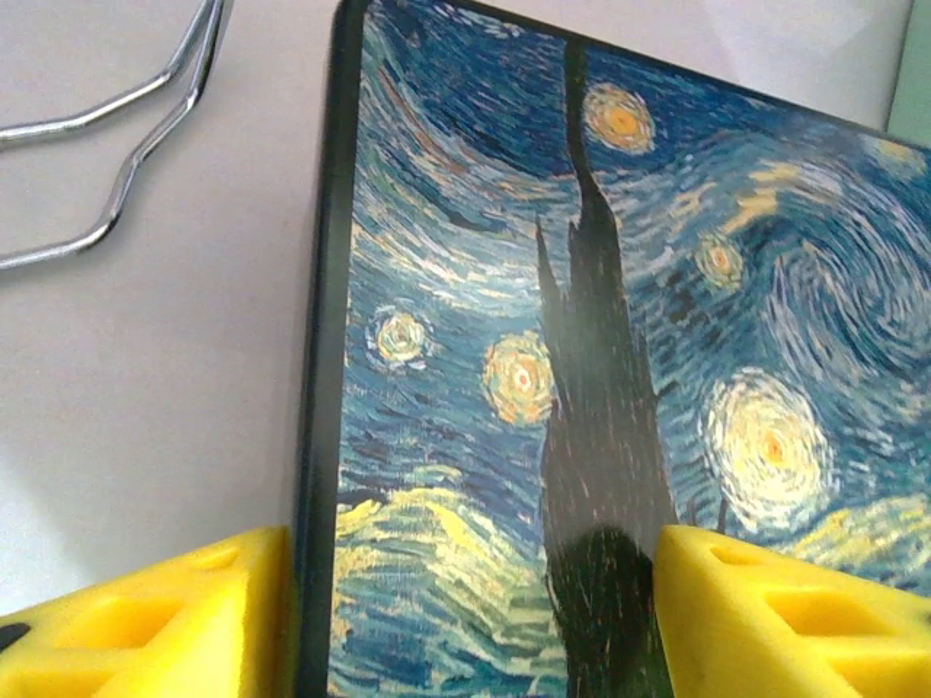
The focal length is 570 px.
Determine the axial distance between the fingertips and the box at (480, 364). 1.1cm
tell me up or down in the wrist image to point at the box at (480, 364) up
